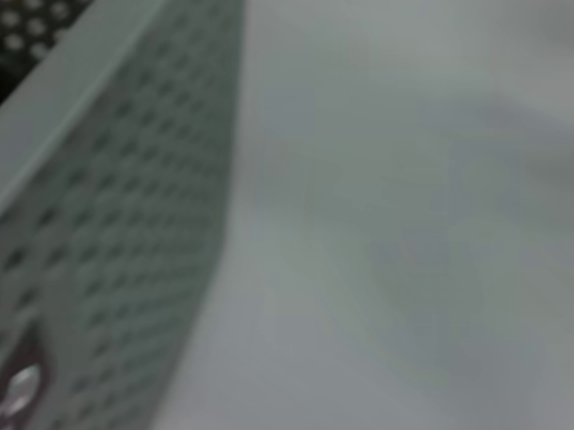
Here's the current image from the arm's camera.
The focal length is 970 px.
How far into the scene is the spot at column 240, row 314, counting from the camera?
a. 3 centimetres
b. 31 centimetres
c. 7 centimetres
d. 14 centimetres
-> b.
Which is closer: the spot at column 498, row 277, the spot at column 122, row 219?
a. the spot at column 122, row 219
b. the spot at column 498, row 277
-> a.
Tell me the distance from the camera to the spot at column 218, row 365.
a. 3 centimetres
b. 14 centimetres
c. 7 centimetres
d. 30 centimetres
-> d.
Can you estimate how far the spot at column 523, row 45 is from the spot at column 165, row 48?
a. 125 centimetres
b. 26 centimetres
c. 57 centimetres
d. 12 centimetres
-> b.
Can you tell if the spot at column 523, row 45 is closer to the camera than the spot at column 165, row 48?
a. Yes
b. No
-> b.
